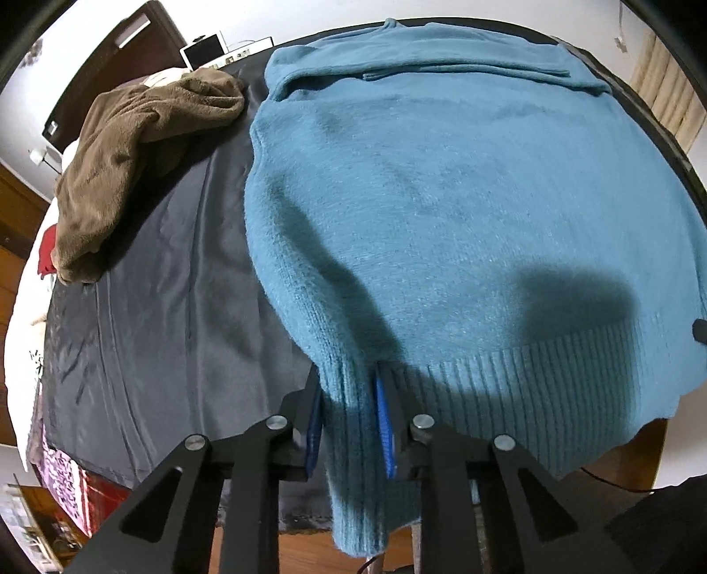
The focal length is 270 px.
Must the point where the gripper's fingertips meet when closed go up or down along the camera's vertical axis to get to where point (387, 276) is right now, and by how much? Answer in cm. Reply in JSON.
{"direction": "up", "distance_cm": 4.4}

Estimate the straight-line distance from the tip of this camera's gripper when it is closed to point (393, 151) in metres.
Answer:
0.122

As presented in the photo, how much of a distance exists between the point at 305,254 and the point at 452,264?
65 mm

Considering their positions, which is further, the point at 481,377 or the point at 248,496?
the point at 481,377

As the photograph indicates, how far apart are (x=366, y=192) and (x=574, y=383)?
0.138m

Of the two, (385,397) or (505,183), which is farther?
(505,183)

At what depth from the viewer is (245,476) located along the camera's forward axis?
51 mm

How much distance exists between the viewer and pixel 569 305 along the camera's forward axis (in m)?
0.097

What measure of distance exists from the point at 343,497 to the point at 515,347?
92mm

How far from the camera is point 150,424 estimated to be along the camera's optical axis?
0.370 feet

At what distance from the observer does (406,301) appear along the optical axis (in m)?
0.109

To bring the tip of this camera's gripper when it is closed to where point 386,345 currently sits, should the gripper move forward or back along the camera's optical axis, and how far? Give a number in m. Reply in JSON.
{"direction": "back", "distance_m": 0.023}

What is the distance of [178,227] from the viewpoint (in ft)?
0.508

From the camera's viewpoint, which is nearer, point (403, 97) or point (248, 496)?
point (248, 496)

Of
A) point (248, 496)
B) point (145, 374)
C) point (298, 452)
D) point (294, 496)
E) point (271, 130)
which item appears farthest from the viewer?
point (271, 130)

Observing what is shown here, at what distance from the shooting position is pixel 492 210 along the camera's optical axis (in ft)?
0.390

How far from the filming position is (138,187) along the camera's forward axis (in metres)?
0.164

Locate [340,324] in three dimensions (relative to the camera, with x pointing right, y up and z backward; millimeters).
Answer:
(-3, -10, -103)

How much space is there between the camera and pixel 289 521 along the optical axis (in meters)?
0.088

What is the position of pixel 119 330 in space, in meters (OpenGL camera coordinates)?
(-0.161, -0.023, -0.138)

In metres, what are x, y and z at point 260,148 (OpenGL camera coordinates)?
(-0.056, 0.094, -0.145)

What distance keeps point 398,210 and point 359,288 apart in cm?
4.3

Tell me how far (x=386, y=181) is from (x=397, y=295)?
61 millimetres

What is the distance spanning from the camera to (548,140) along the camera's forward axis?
135 millimetres

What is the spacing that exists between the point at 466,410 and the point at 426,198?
3.89 inches

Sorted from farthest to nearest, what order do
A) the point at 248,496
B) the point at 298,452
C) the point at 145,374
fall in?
the point at 145,374 > the point at 298,452 > the point at 248,496

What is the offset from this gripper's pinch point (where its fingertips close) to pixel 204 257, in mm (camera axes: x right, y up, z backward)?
(-82, 58, -7)
